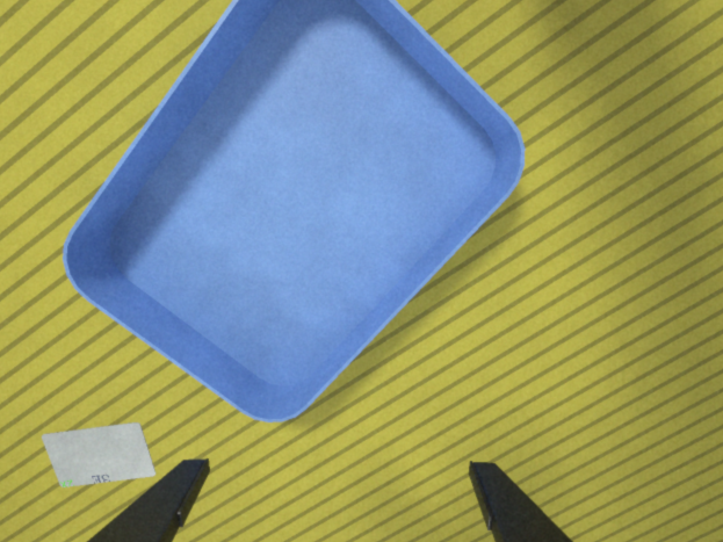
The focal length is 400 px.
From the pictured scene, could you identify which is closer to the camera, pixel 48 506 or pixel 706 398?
pixel 706 398

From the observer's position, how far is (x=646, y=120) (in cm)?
28.2

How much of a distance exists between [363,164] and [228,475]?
0.289m

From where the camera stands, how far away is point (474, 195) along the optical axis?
11.44 inches

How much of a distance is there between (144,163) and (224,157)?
0.051m

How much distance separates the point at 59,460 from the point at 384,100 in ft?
1.312

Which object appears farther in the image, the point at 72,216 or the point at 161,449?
the point at 161,449

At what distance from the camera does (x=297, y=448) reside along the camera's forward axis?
34.5 centimetres

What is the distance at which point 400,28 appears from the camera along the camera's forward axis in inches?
9.49

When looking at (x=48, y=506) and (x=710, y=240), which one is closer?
(x=710, y=240)

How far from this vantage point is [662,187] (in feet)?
0.962

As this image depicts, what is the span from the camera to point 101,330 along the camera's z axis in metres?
0.317

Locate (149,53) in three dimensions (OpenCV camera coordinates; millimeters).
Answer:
(-143, -146, 269)

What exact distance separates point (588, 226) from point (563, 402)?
0.147 metres

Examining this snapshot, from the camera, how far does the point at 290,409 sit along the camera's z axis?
0.291 meters

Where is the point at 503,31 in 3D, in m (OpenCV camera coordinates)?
(0.094, -0.159, 0.268)

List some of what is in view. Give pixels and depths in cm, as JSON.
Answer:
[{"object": "tray", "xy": [293, 195], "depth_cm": 29.0}, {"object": "card", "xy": [99, 454], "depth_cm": 34.4}]

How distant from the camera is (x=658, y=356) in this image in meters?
0.326
